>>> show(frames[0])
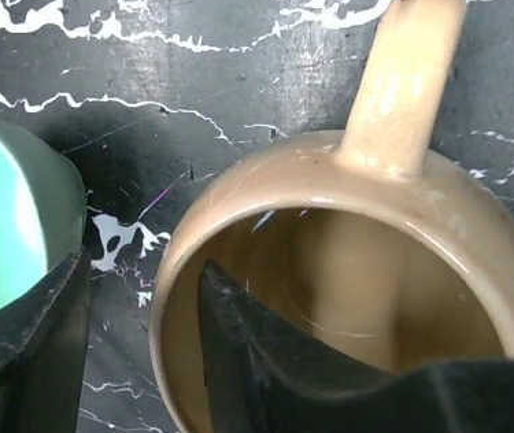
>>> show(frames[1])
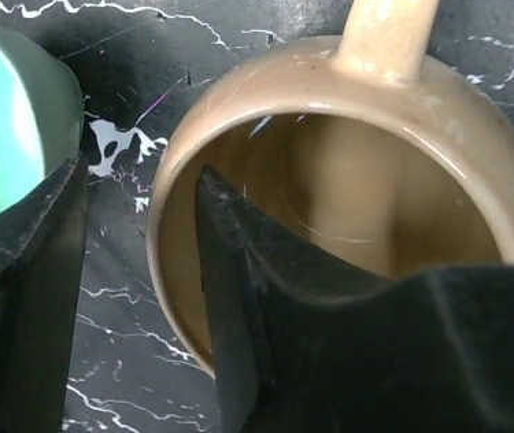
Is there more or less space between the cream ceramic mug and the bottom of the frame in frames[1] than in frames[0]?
More.
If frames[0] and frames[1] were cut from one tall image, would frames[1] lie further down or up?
Down.
